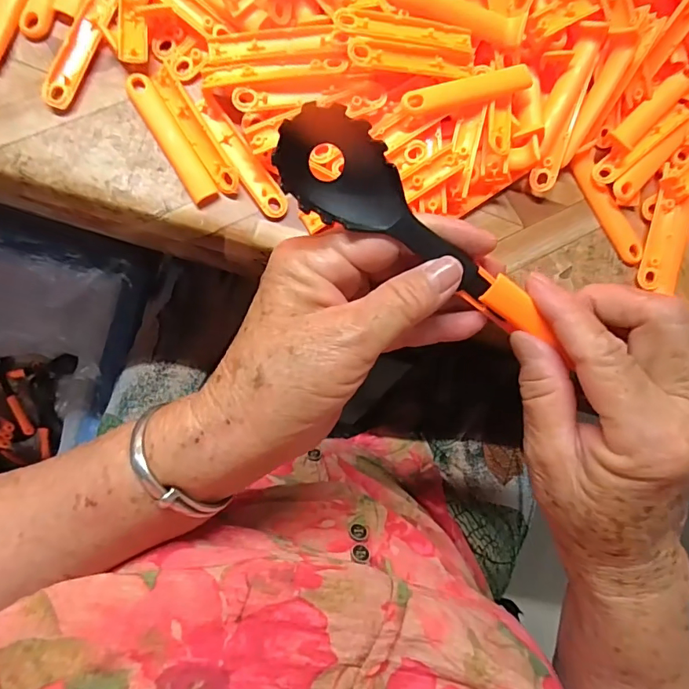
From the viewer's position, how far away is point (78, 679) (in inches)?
6.48

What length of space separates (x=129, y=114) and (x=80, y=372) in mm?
342

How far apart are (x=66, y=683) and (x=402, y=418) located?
340mm

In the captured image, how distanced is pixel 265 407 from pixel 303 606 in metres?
0.085

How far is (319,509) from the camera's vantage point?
28.7 centimetres

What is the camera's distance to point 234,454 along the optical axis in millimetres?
187

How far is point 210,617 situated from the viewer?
18.5 cm

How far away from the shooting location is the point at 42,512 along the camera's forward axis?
199 mm

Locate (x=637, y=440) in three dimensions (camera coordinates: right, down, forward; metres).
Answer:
(0.110, 0.036, 0.178)

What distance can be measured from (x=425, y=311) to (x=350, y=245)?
1.64 inches

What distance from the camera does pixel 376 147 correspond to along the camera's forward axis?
0.184m

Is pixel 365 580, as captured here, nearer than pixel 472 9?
Yes

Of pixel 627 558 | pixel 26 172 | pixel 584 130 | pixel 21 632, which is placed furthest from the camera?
pixel 584 130

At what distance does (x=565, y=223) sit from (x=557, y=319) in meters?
0.115

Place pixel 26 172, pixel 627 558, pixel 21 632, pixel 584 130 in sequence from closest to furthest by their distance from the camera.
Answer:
pixel 21 632
pixel 627 558
pixel 26 172
pixel 584 130

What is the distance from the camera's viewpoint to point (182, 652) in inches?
7.06

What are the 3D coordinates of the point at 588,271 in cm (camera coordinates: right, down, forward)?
(14.6, -4.3, 28.5)

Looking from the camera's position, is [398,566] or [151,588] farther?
[398,566]

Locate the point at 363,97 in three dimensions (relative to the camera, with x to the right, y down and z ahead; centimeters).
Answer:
(1.0, -12.9, 24.8)

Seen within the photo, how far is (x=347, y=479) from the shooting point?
36.2 cm

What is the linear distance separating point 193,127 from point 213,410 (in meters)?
0.162

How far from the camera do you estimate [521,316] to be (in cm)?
20.7

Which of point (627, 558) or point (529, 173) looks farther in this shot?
point (529, 173)
